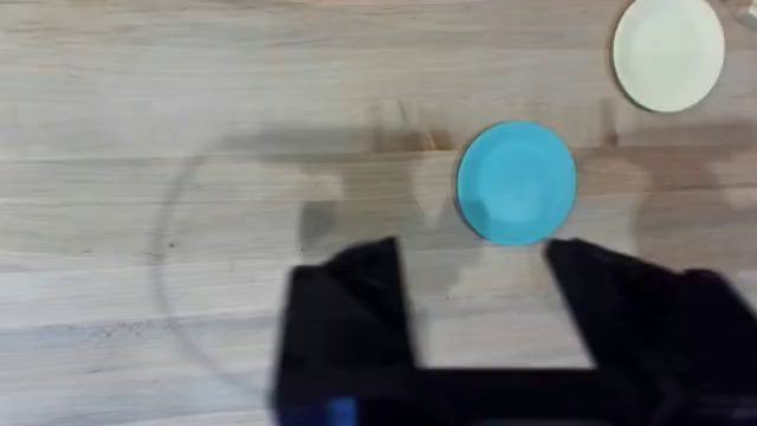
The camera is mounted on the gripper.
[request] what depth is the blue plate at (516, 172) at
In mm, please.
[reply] 401 mm
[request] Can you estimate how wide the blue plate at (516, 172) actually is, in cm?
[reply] 11.4 cm
